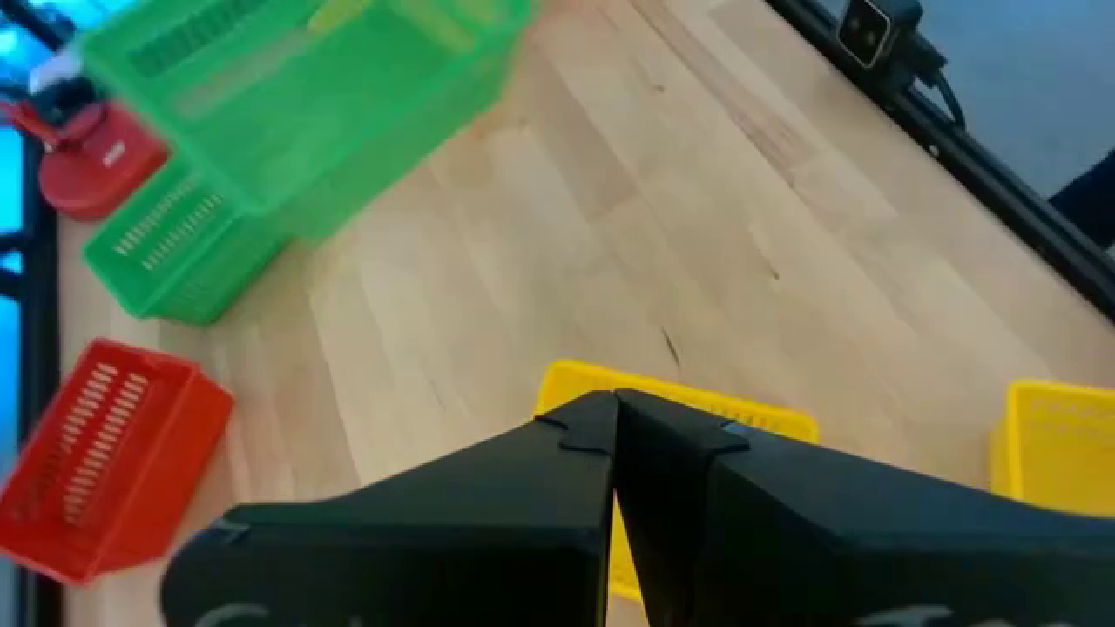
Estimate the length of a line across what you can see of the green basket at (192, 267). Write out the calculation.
Real size ≈ 13.1 cm
Opposite edges: (129, 200), (234, 297)
Apparent size = √((234 - 129)² + (297 - 200)²) = 143 px
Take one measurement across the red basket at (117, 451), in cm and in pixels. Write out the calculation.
Real size ≈ 12.1 cm
Opposite edges: (37, 432), (188, 501)
Apparent size = √((188 - 37)² + (501 - 432)²) = 166 px
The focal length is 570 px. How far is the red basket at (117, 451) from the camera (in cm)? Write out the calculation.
Depth = focal length · real size / apparent size = 570 · 12.1 / 166 = 41.5 cm
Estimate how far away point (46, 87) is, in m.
0.68
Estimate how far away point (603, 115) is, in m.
0.49
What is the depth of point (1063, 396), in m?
0.28
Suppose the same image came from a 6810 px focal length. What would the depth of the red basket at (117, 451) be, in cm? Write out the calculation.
Depth = focal length · real size / apparent size = 6810 · 12.1 / 166 = 496.4 cm
